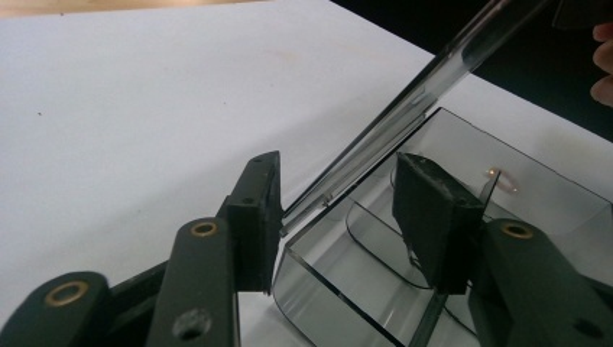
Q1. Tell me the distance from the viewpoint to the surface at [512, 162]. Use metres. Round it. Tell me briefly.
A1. Looks like 0.22 metres.

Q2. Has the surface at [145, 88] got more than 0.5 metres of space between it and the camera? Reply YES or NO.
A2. NO

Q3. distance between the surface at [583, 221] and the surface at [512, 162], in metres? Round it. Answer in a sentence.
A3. I get 0.06 metres.

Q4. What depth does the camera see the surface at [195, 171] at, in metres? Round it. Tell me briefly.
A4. 0.19 metres, roughly.

